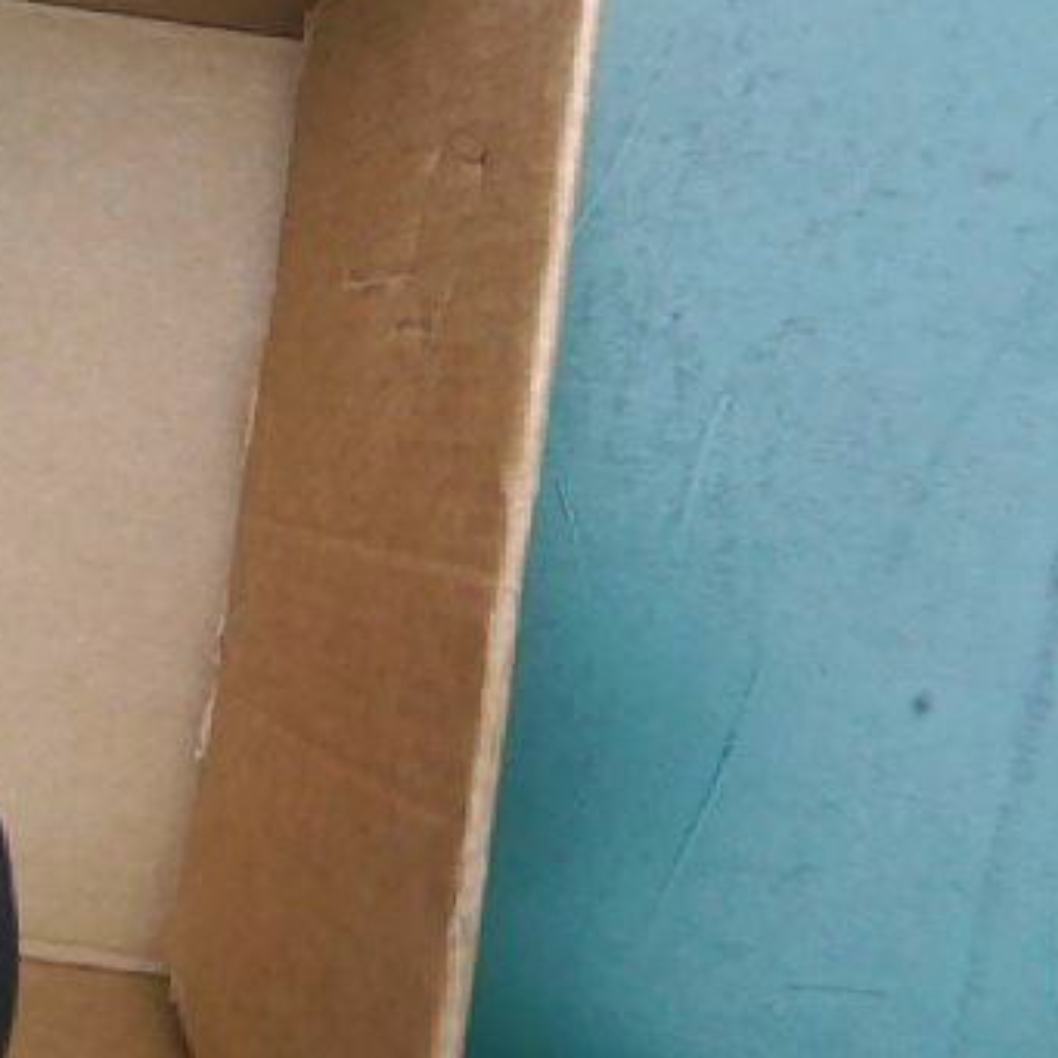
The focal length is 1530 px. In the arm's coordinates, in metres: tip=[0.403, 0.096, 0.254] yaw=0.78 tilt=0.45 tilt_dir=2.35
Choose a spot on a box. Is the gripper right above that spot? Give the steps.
Box: at (51, 215)
Going straight down, the gripper lands at: (523, 742)
Offset right in the image ≈ -0.092 m
Offset up in the image ≈ 0.098 m
Image right, in the arm's axes = (cos(yaw), sin(yaw)) = (cos(0.78), sin(0.78)) = (0.711, 0.703)
Image up, in the arm's axes = (-sin(yaw), cos(yaw)) = (-0.703, 0.711)
Move = offset right × image right + offset up × image up = -0.092 × (0.711, 0.703) + 0.098 × (-0.703, 0.711) = (-0.134, 0.005) m
New position = tip + move = (0.403, 0.096) + (-0.134, 0.005) = (0.269, 0.101) m
Length of the move = √((-0.134)² + 0.005²) = 0.134 m
Lined up (within 0.02 m)? 0.134 ≥ 0.02, so no
